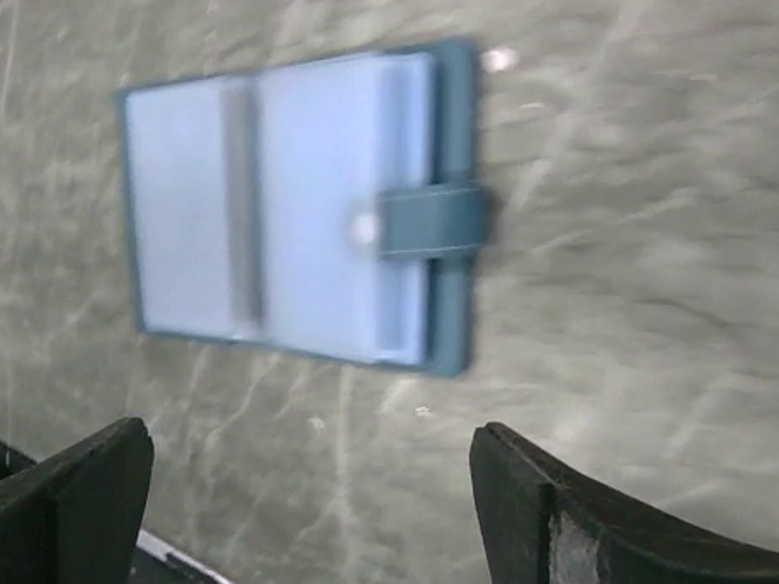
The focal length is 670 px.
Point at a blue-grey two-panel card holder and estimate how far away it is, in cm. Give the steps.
Pixel: (307, 201)
Edge pixels: (297, 65), (313, 353)
Span in pixels = sqrt((313 - 297)**2 + (353 - 65)**2) = 288 px
Physical span ~ 9.7 cm
Distance = focal length * physical span / span in pixels = 670 * 9.7 / 288 = 22.6 cm
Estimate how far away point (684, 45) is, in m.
0.170
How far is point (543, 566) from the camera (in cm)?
10.0
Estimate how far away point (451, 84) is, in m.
0.200
